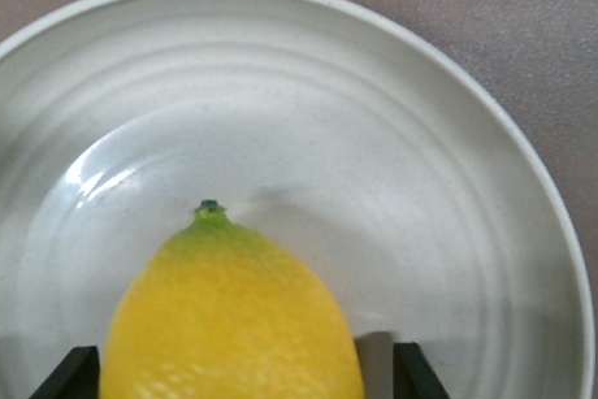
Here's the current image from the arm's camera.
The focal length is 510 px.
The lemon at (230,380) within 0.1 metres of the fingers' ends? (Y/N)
Y
